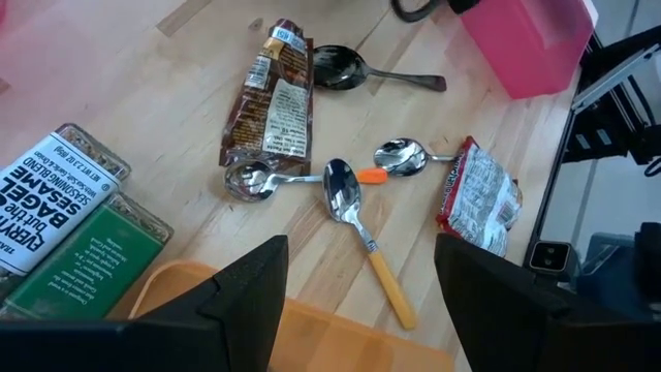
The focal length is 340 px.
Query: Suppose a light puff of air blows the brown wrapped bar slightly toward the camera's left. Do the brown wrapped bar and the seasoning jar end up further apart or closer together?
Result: Closer together
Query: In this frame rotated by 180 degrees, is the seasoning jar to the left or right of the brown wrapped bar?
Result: Right
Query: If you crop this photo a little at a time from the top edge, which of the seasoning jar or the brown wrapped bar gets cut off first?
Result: The brown wrapped bar
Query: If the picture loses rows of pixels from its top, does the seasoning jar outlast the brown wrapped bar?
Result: Yes
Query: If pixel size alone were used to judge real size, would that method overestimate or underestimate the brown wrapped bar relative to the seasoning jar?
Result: Underestimate
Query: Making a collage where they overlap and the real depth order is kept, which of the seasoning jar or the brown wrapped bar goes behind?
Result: The brown wrapped bar
